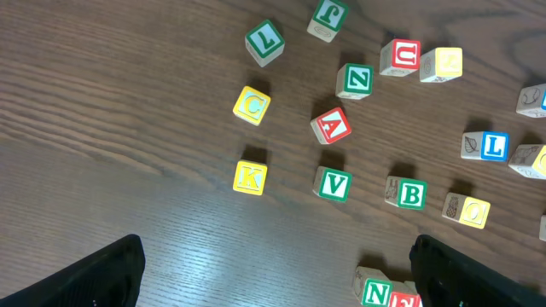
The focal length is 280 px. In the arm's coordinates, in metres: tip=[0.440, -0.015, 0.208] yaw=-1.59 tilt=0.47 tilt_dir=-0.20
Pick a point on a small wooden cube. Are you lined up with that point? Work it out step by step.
Small wooden cube: pixel (264, 41)
Going straight down, the gripper lands at: (257, 189)
Gap right in the image ~ 0.005 m
Gap up in the image ~ 0.147 m
Image right, in the arm's axes = (cos(yaw), sin(yaw)) = (cos(-1.59), sin(-1.59)) = (-0.019, -1.000)
Image up, in the arm's axes = (-sin(yaw), cos(yaw)) = (1.000, -0.019)
Move = gap right * image right + gap up * image up = 0.005 * (-0.019, -1.000) + 0.147 * (1.000, -0.019) = (0.147, -0.008) m
New position = tip + move = (0.440, -0.015) + (0.147, -0.008) = (0.587, -0.023) m
Distance to move = sqrt(0.147**2 + (-0.008)**2) = 0.147 m
Lined up (within 0.02 m)? 0.147 >= 0.02, so no
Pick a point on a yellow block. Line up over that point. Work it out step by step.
Yellow block: pixel (252, 101)
Going straight down, the gripper lands at: (257, 189)
Gap right in the image ~ -0.006 m
Gap up in the image ~ 0.087 m
Image right, in the arm's axes = (cos(yaw), sin(yaw)) = (cos(-1.59), sin(-1.59)) = (-0.019, -1.000)
Image up, in the arm's axes = (-sin(yaw), cos(yaw)) = (1.000, -0.019)
Move = gap right * image right + gap up * image up = -0.006 * (-0.019, -1.000) + 0.087 * (1.000, -0.019) = (0.087, 0.004) m
New position = tip + move = (0.440, -0.015) + (0.087, 0.004) = (0.527, -0.011) m
Distance to move = sqrt(0.087**2 + 0.004**2) = 0.087 m
Lined up to begin with (within 0.02 m)? 0.087 >= 0.02, so no
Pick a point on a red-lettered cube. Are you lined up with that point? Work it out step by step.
Red-lettered cube: pixel (401, 52)
Going straight down, the gripper lands at: (257, 189)
Gap right in the image ~ 0.147 m
Gap up in the image ~ 0.143 m
Image right, in the arm's axes = (cos(yaw), sin(yaw)) = (cos(-1.59), sin(-1.59)) = (-0.019, -1.000)
Image up, in the arm's axes = (-sin(yaw), cos(yaw)) = (1.000, -0.019)
Move = gap right * image right + gap up * image up = 0.147 * (-0.019, -1.000) + 0.143 * (1.000, -0.019) = (0.140, -0.150) m
New position = tip + move = (0.440, -0.015) + (0.140, -0.150) = (0.580, -0.165) m
Distance to move = sqrt(0.140**2 + (-0.150)**2) = 0.205 m
Lined up (within 0.02 m)? 0.205 >= 0.02, so no
